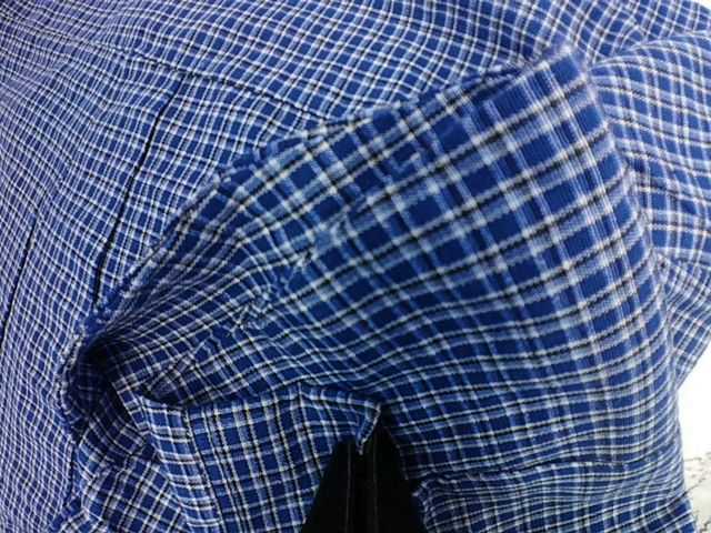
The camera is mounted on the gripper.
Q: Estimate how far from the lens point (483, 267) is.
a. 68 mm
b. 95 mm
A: a
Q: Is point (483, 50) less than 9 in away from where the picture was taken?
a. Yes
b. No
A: a
